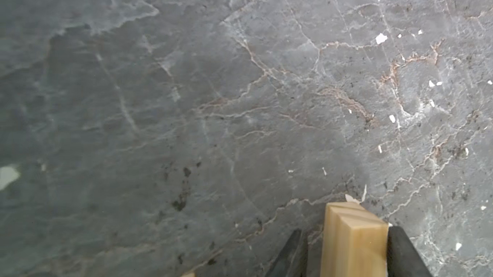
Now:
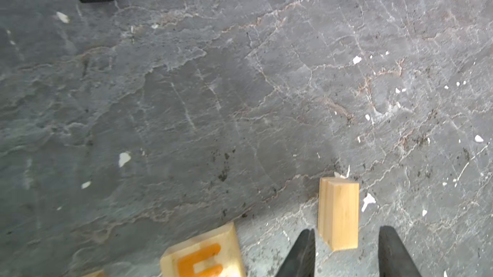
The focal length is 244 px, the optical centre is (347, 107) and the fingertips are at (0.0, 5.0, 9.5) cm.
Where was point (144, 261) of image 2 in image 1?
out of view
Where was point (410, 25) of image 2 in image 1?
out of view
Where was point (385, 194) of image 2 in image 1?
[411, 224]
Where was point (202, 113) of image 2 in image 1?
[149, 106]
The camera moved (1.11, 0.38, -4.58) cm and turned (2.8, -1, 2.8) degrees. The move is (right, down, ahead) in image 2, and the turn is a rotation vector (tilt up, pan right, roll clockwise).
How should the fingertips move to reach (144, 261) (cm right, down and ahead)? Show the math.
In image 1: out of view, so can't triangulate
Estimated depth ≈ 11.4 cm
Right of the camera ≈ -9.5 cm
Down from the camera ≈ 6.8 cm
Offset = (right, down, depth) − fingertips = (-9.5, 6.8, 11.4) − (0.0, 5.0, 9.5) = (-9.5, 1.8, 1.9) cm
Between the fingers? no
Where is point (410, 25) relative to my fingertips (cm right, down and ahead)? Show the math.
In image 1: out of view, so can't triangulate
Estimated depth ≈ 19.2 cm
Right of the camera ≈ 5.0 cm
Down from the camera ≈ -6.1 cm
Offset = (right, down, depth) − fingertips = (5.0, -6.1, 19.2) − (0.0, 5.0, 9.5) = (5.0, -11.1, 9.7) cm
Between the fingers? no
